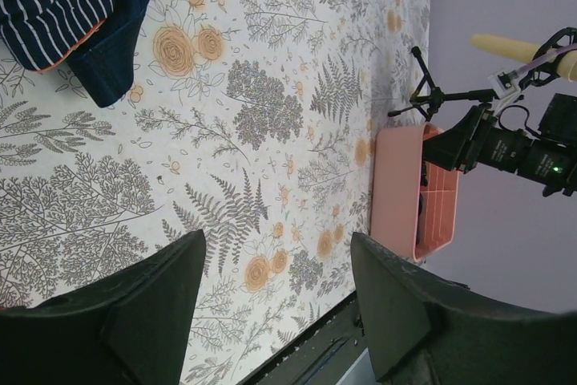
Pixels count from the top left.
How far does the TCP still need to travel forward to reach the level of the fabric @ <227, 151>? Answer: 168 millimetres
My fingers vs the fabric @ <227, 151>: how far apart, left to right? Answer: left: 49 millimetres
